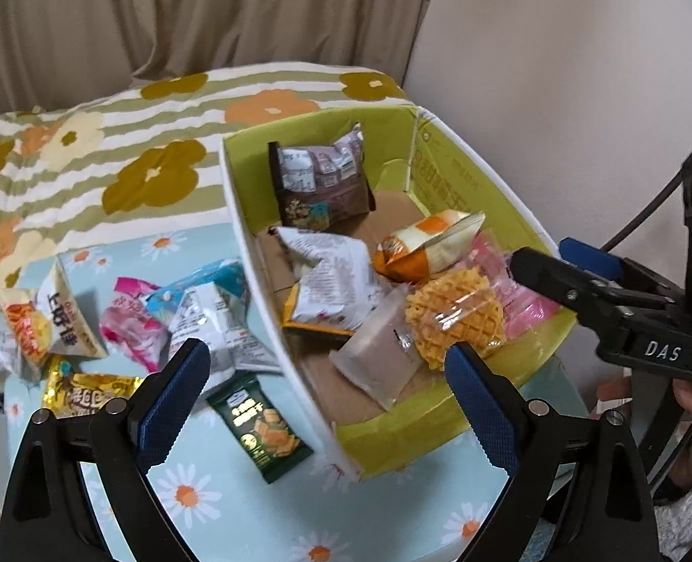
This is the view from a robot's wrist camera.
Euclidean the floral blanket located at x=79, y=163–the dark green cracker pack located at x=261, y=427 (mm): 911
the floral blanket located at x=79, y=163 depth (mm): 593
d_depth(the dark green cracker pack located at x=261, y=427, the green cardboard box located at x=449, y=425) (mm): 73
the pale pink packet located at x=376, y=360 z distance from camera (mm): 248
